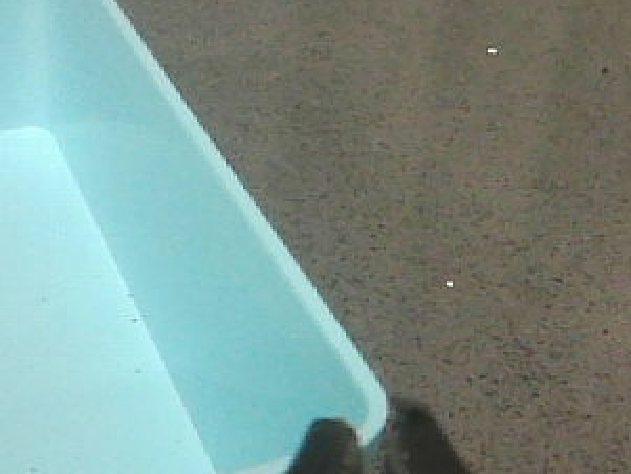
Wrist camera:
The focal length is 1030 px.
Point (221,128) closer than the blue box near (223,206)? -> no
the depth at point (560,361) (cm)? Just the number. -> 38.9
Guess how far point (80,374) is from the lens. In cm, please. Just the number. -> 35.3
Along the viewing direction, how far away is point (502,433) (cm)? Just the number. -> 35.6
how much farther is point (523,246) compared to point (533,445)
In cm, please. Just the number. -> 9.6
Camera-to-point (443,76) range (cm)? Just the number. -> 57.5
